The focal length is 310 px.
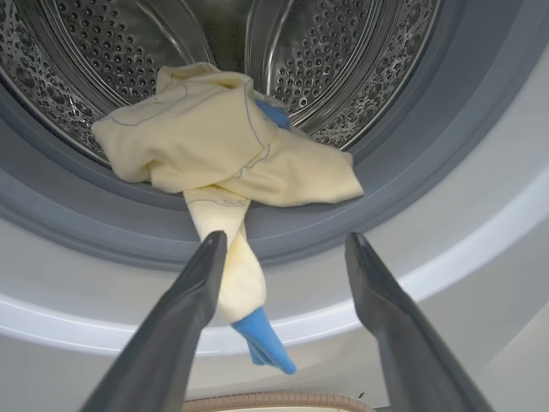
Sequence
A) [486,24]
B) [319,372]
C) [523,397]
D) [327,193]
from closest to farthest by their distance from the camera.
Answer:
[486,24] < [327,193] < [319,372] < [523,397]

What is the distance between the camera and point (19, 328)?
0.688 ft

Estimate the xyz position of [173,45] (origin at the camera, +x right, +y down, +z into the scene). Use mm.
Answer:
(-145, -234, 441)

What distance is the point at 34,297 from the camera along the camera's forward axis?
0.21m

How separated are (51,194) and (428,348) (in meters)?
0.20

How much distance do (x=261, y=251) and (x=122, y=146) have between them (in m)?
0.13

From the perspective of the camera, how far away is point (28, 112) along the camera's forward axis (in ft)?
0.69

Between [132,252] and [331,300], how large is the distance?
0.520 ft

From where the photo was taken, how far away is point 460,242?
0.23 meters

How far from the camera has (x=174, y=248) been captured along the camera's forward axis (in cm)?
20.7

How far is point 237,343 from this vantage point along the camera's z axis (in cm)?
25.7

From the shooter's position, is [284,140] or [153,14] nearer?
[284,140]

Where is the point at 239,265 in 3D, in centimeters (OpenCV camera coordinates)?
(-1.8, 3.1, 16.3)

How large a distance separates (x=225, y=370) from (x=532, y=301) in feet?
0.96

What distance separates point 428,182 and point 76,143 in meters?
0.26

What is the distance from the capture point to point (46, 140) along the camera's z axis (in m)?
0.21

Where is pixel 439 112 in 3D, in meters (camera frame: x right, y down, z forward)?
(0.100, -0.057, 0.179)

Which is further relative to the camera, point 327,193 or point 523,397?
point 523,397

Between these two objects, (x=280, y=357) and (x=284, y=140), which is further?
(x=284, y=140)

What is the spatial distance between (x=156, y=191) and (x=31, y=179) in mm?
82

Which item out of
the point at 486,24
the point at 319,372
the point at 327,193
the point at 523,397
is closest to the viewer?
the point at 486,24

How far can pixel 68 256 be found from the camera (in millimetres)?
197

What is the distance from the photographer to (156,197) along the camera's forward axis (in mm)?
239
